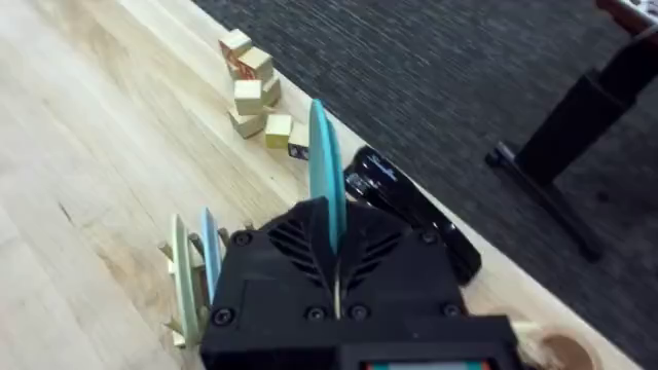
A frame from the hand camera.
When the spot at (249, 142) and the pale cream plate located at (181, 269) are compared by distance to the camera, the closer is the pale cream plate located at (181, 269).
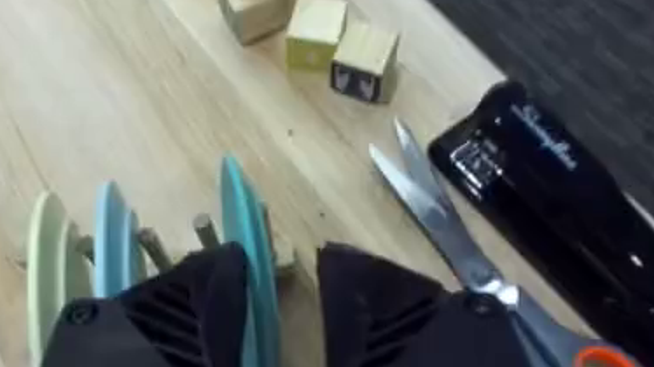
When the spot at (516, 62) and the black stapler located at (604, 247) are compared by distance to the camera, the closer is the black stapler located at (604, 247).
